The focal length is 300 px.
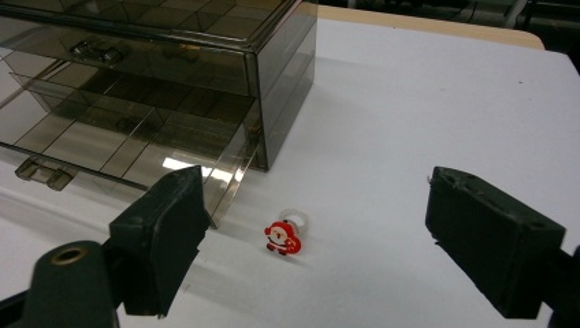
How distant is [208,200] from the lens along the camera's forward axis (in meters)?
0.161

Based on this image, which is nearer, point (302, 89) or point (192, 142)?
point (192, 142)

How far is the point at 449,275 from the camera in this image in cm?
18.7

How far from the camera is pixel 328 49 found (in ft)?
1.204

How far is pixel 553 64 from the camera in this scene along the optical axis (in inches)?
13.35

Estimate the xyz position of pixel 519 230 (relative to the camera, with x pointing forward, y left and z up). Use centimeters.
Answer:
(6.4, -4.9, -1.4)

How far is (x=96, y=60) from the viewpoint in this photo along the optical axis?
197mm

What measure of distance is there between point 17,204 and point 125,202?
0.083 m

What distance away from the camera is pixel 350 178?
238 mm

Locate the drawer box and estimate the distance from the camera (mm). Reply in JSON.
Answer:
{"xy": [207, 62], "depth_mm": 180}

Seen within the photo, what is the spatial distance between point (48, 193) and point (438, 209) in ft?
0.902

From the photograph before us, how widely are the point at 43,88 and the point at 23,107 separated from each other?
38mm

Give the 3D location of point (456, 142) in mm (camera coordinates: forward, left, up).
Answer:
(262, -147, 18)

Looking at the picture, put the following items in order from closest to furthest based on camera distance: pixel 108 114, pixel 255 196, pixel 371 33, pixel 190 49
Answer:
pixel 190 49, pixel 255 196, pixel 108 114, pixel 371 33

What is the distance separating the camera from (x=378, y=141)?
26.4cm

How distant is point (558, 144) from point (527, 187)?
0.069 meters

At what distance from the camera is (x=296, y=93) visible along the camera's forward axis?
26.5 cm

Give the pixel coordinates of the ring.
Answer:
(286, 237)

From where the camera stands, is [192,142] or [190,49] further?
[192,142]
